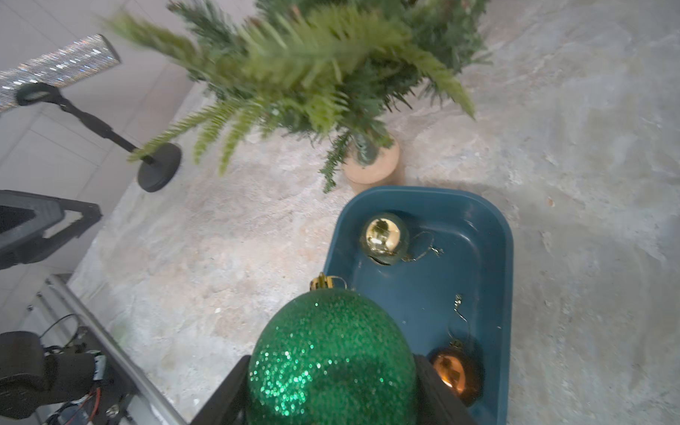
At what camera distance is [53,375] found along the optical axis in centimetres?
32.4

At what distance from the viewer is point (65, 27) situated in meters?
0.487

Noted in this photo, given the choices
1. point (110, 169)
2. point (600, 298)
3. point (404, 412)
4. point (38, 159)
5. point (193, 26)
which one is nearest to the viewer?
point (404, 412)

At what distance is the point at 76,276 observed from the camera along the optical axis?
52.4 cm

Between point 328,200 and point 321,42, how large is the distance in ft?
0.994

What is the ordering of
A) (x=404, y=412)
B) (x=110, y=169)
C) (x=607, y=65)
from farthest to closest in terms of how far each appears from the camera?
1. (x=110, y=169)
2. (x=607, y=65)
3. (x=404, y=412)

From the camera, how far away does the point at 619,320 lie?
0.757 ft

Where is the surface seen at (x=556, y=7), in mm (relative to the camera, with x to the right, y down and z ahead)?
(307, -272, 384)

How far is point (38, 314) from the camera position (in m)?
0.511

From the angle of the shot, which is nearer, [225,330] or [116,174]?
[225,330]

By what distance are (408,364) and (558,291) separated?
26.1 cm

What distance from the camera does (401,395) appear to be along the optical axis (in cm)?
7.0

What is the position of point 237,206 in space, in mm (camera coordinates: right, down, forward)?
(-186, -9, 442)

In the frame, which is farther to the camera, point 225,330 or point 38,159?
point 38,159

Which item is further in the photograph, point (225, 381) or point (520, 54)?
point (520, 54)

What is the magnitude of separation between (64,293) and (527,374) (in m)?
0.824

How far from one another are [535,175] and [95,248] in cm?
82.0

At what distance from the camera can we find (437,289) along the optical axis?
0.287 m

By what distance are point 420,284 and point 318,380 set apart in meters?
0.245

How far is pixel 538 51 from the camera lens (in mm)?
364

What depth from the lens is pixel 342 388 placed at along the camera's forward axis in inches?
2.79

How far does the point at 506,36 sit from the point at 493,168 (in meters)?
0.212

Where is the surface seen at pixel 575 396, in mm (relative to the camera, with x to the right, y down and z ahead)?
(204, 149, 220)
